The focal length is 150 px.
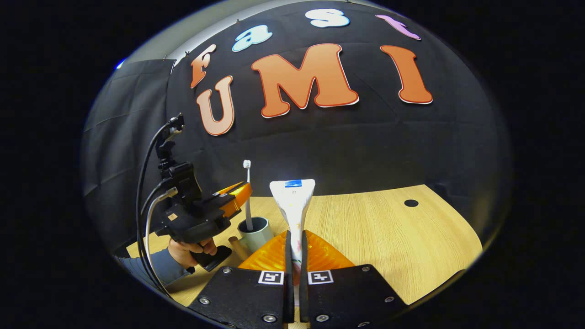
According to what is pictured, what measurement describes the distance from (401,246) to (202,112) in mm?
993

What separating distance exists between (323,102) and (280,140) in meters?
0.229

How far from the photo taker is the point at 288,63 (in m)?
0.398

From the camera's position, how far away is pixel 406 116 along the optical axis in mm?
354

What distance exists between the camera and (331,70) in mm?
370

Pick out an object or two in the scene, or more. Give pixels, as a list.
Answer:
- toothbrush (248, 217)
- soft toothpaste (293, 200)

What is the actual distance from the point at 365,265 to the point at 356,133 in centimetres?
46.7

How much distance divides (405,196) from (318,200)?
35.6cm

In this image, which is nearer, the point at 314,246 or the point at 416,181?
the point at 314,246

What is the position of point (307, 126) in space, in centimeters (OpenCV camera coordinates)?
(4.8, -16.9, 49.0)

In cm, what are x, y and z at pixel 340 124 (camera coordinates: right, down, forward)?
(15.7, -17.1, 45.1)

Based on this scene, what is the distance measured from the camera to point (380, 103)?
0.371 m

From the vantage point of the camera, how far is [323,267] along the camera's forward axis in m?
0.075

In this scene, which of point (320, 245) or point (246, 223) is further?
point (246, 223)

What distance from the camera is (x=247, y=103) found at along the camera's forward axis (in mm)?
519

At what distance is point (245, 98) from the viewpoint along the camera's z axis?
514 mm

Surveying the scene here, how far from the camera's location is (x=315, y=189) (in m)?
0.596

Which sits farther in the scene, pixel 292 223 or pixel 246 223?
pixel 246 223
